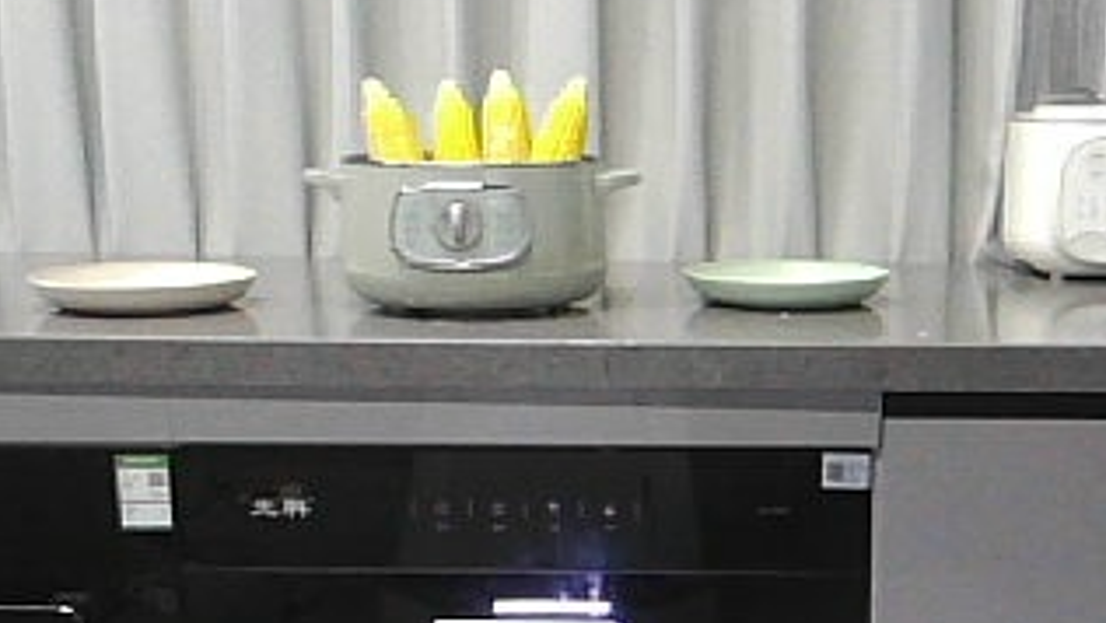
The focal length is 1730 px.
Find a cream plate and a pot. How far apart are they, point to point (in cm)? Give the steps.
Cream plate: pixel (96, 288), depth ~ 151.8 cm
Pot: pixel (435, 236), depth ~ 148.9 cm
Gap across the image ~ 30.4 cm
Depth gap = 151.8 - 148.9 = 2.9 cm
Distance = sqrt(gap across the image**2 + depth gap**2) = sqrt(30.4**2 + 2.9**2) = 30.5 cm
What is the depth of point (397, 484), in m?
1.460
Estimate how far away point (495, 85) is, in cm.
168.5
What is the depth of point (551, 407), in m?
1.447
